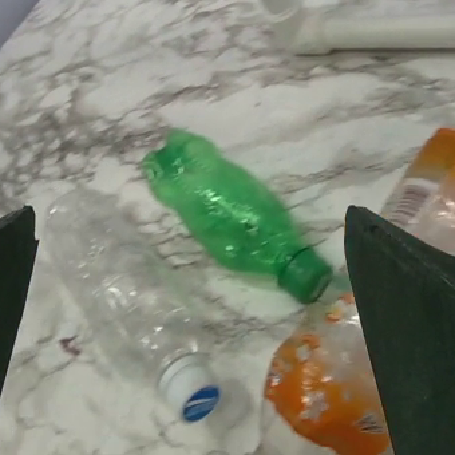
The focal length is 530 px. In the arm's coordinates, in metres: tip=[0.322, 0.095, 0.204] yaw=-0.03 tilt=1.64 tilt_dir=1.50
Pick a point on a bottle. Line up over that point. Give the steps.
Bottle: at (111, 270)
Going straight down, the gripper lands at: (337, 376)
Offset right in the picture ~ -0.187 m
Offset up in the picture ~ 0.142 m
Picture right, in the arm's axes = (cos(yaw), sin(yaw)) = (cos(-0.03), sin(-0.03)) = (1.000, -0.030)
Picture up, in the arm's axes = (-sin(yaw), cos(yaw)) = (0.030, 1.000)
Move = offset right * picture right + offset up * picture up = -0.187 * (1.000, -0.030) + 0.142 * (0.030, 1.000) = (-0.183, 0.148) m
Goal = tip + move = (0.322, 0.095) + (-0.183, 0.148) = (0.139, 0.243) m
Distance to move = sqrt((-0.183)**2 + 0.148**2) = 0.235 m
Lined up already (within 0.02 m)? 0.235 >= 0.02, so no
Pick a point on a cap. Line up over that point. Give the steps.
Cap: at (307, 275)
Going straight down, the gripper lands at: (337, 376)
Offset right in the picture ~ -0.015 m
Offset up in the picture ~ 0.073 m
Picture right, in the arm's axes = (cos(yaw), sin(yaw)) = (cos(-0.03), sin(-0.03)) = (1.000, -0.030)
Picture up, in the arm's axes = (-sin(yaw), cos(yaw)) = (0.030, 1.000)
Move = offset right * picture right + offset up * picture up = -0.015 * (1.000, -0.030) + 0.073 * (0.030, 1.000) = (-0.013, 0.073) m
Goal = tip + move = (0.322, 0.095) + (-0.013, 0.073) = (0.309, 0.168) m
Distance to move = sqrt((-0.013)**2 + 0.073**2) = 0.074 m
Lined up already (within 0.02 m)? 0.074 >= 0.02, so no
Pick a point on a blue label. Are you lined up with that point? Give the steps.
Blue label: at (202, 402)
Going straight down, the gripper lands at: (337, 376)
Offset right in the picture ~ -0.084 m
Offset up in the picture ~ 0.012 m (as if seen from straight overhead; perspective puts the point's pixel below the landing spot)
Picture right, in the arm's axes = (cos(yaw), sin(yaw)) = (cos(-0.03), sin(-0.03)) = (1.000, -0.030)
Picture up, in the arm's axes = (-sin(yaw), cos(yaw)) = (0.030, 1.000)
Move = offset right * picture right + offset up * picture up = -0.084 * (1.000, -0.030) + 0.012 * (0.030, 1.000) = (-0.084, 0.015) m
Goal = tip + move = (0.322, 0.095) + (-0.084, 0.015) = (0.238, 0.110) m
Distance to move = sqrt((-0.084)**2 + 0.015**2) = 0.085 m
Lined up (within 0.02 m)? 0.085 >= 0.02, so no
